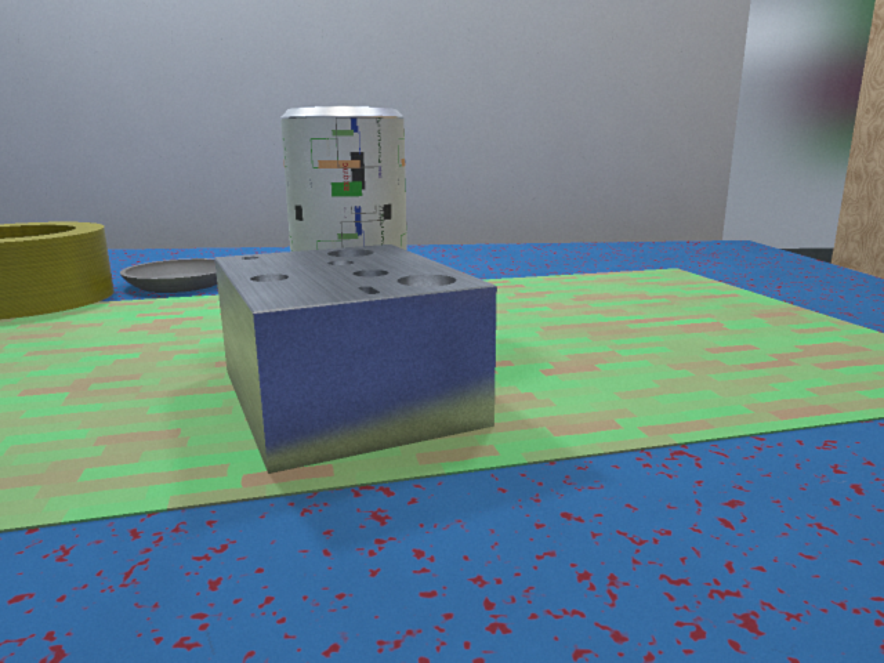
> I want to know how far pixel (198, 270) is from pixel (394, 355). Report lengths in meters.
0.366m.
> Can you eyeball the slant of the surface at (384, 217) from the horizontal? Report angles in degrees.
90 deg.
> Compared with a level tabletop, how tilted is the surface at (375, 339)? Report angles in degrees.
90 deg.
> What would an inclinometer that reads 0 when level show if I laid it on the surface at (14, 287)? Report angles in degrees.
90 deg.
